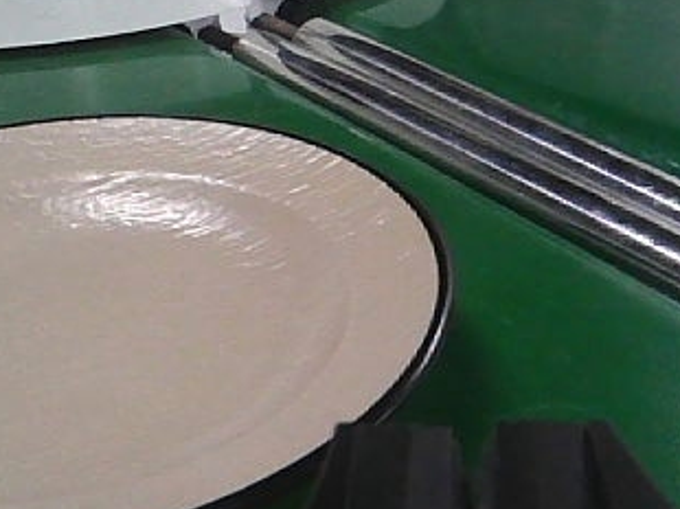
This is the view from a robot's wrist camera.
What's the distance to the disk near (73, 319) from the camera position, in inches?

14.0 in

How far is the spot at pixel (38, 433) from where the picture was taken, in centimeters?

31.2 cm

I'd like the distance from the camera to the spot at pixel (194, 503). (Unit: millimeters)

258 mm

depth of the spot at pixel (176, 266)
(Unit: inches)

14.9 in

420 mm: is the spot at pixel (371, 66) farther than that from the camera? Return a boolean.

True

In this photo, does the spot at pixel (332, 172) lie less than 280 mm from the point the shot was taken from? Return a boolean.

False

